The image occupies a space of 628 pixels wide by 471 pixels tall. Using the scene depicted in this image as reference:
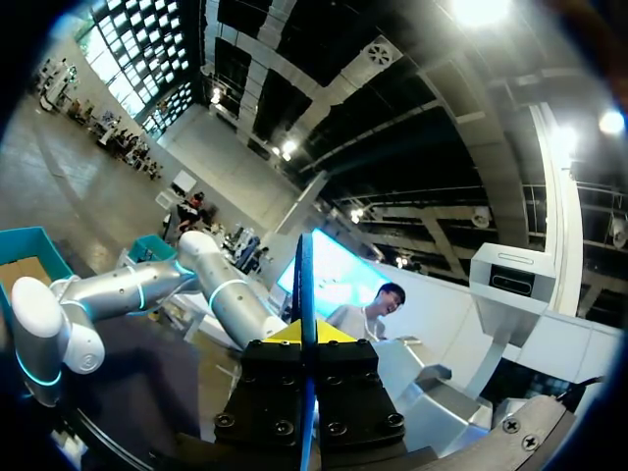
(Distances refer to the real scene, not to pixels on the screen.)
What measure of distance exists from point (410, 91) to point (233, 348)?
199.19 inches

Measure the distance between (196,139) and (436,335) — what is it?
341.51 inches

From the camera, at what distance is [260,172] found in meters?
7.207

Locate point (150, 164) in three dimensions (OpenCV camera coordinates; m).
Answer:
(-5.804, -2.736, 5.413)

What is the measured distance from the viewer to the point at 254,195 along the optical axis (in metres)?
7.118

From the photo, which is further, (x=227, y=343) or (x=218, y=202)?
(x=218, y=202)

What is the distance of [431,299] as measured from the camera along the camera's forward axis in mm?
2272

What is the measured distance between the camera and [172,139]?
228.92 inches

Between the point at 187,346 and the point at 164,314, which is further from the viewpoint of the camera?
the point at 164,314

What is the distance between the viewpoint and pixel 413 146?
12.315 ft

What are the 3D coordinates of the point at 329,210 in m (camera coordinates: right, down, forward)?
(0.632, -1.118, 7.682)

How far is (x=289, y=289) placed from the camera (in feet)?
6.204

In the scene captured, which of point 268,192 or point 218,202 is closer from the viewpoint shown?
point 218,202

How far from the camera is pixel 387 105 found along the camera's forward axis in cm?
332.3

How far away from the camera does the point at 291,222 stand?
6.911 metres

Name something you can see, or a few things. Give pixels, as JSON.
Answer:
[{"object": "thin blue insole", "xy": [306, 285]}]

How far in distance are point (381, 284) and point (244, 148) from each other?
7161 millimetres

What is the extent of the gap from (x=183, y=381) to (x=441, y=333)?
7.810 ft
